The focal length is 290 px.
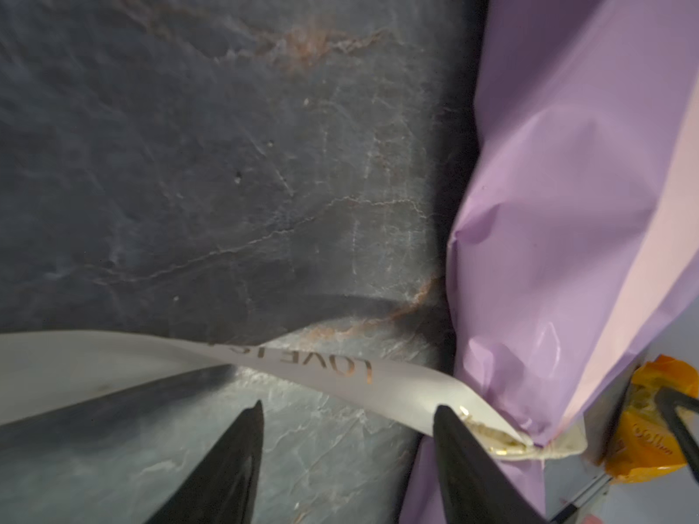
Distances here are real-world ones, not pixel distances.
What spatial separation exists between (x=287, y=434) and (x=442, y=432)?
71mm

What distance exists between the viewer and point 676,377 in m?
0.464

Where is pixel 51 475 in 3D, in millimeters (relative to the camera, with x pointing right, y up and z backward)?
(-87, -58, -84)

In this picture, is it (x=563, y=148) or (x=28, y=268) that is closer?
(x=28, y=268)

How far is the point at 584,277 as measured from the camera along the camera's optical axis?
112 millimetres

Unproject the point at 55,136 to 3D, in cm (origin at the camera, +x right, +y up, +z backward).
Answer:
(-7.1, 2.8, -6.8)

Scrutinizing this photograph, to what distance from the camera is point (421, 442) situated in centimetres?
18.5

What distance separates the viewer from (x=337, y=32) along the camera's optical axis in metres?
0.100

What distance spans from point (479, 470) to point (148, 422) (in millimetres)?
99

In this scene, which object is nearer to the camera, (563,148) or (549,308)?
(563,148)

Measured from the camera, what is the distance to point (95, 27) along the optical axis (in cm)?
6.8

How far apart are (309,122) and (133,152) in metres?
0.054

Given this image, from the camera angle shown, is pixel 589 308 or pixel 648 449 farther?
pixel 648 449

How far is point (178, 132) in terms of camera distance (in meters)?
0.081

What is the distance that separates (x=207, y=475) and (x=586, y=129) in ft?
0.449

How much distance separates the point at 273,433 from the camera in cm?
12.3

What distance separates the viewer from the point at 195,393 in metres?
0.101

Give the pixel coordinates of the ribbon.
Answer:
[325, 367]
